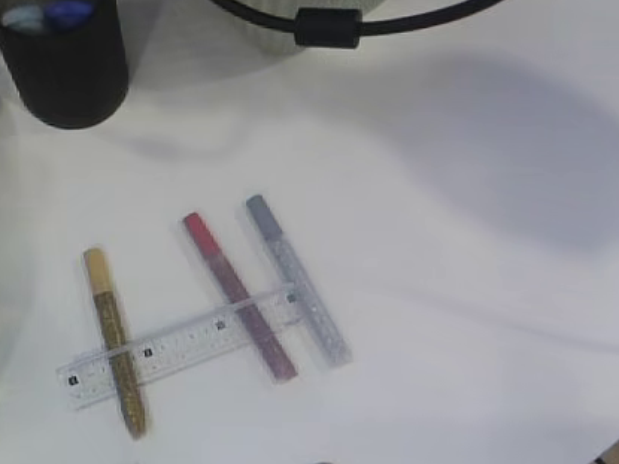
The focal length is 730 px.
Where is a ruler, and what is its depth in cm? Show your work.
Pixel: (185, 343)
Endpoints: (62, 389), (300, 305)
Size in the image = √((300 - 62)² + (389 - 305)²) = 252 px
Actual size ≈ 16.4 cm
Depth = focal length × actual size / size in the image = 730 × 16.4 / 252 = 47.5 cm
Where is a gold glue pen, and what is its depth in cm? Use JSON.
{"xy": [99, 275], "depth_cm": 48.6}
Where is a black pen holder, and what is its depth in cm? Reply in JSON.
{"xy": [69, 75], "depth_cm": 46.1}
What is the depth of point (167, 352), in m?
0.476
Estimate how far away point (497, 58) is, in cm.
53.9
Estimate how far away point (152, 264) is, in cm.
49.6
